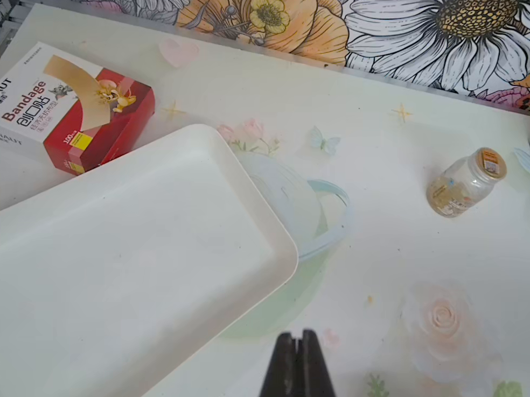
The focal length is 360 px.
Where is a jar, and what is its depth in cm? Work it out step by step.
Position in the image: (464, 185)
Edge pixels: (434, 209), (499, 155)
Size in the image = √((499 − 434)² + (209 − 155)²) = 85 px
Physical size ≈ 10.1 cm
Depth = focal length × physical size / size in the image = 360 × 10.1 / 85 = 42.8 cm
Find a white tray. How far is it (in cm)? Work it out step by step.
Position in the image: (72, 295)
Edge pixels: (50, 189), (143, 393)
Size in the image = √((143 − 50)² + (393 − 189)²) = 224 px
Physical size ≈ 18.7 cm
Depth = focal length × physical size / size in the image = 360 × 18.7 / 224 = 30.1 cm
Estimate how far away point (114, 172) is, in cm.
36.5
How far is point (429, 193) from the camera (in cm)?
48.2
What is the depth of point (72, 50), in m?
0.458
